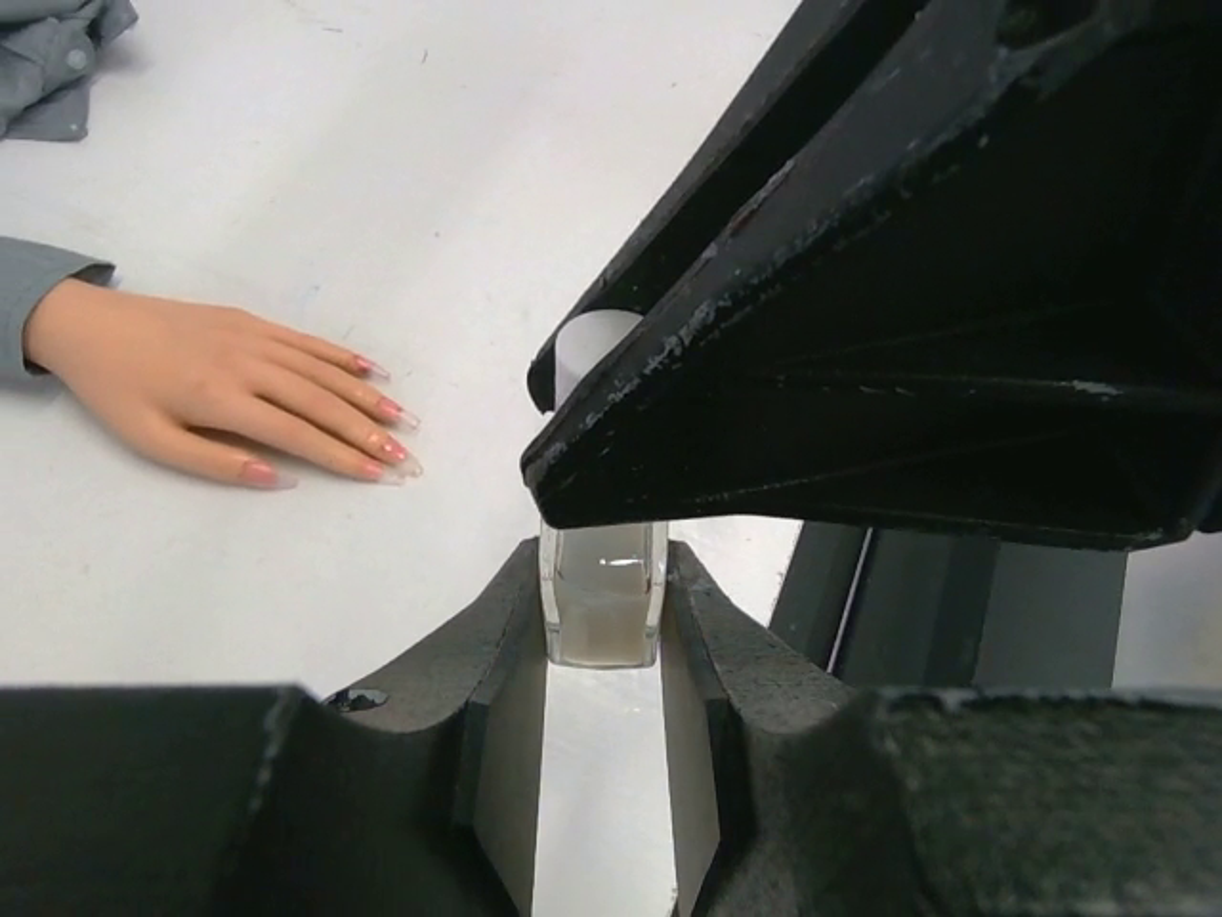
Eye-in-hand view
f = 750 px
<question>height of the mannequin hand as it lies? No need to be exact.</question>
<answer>4 cm</answer>
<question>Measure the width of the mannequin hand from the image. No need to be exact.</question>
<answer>9 cm</answer>
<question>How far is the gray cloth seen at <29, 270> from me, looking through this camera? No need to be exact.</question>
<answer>35 cm</answer>
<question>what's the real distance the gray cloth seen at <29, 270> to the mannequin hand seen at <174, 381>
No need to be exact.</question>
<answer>9 cm</answer>
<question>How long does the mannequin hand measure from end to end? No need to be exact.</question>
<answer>18 cm</answer>
